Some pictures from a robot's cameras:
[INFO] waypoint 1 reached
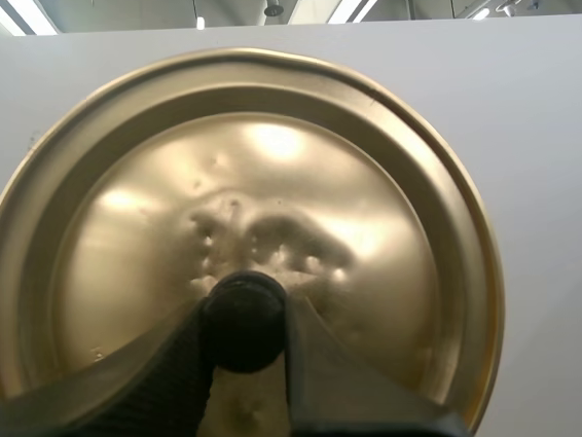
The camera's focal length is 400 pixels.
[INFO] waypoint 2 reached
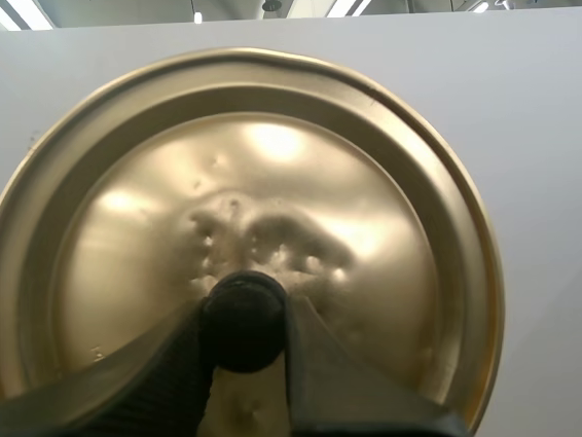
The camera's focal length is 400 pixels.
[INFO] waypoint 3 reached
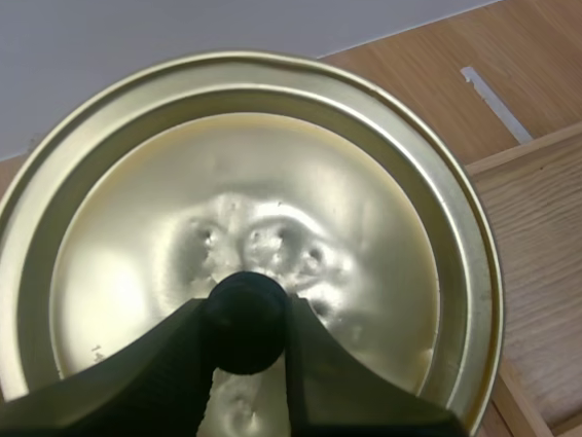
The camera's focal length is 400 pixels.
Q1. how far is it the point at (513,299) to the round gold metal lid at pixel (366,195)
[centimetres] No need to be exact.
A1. roughly 14 cm

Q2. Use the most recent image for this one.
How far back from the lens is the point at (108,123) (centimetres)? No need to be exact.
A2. roughly 15 cm

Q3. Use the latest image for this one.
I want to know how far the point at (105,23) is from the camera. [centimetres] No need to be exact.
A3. roughly 23 cm

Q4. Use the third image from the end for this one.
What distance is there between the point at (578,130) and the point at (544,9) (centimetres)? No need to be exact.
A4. roughly 373 cm

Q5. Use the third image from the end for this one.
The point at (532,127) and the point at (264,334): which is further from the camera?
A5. the point at (532,127)

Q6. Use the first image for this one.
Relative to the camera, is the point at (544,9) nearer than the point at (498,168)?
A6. no

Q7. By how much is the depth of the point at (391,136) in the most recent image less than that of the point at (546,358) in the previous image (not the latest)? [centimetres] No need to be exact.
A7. 34 cm

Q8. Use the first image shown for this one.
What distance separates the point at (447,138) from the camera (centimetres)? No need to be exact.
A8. roughly 46 cm

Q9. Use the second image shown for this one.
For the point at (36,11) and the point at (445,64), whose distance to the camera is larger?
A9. the point at (36,11)

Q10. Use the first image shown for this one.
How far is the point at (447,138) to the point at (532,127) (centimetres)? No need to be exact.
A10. roughly 12 cm

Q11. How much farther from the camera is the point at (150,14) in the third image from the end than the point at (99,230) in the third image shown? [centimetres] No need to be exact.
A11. 241 cm

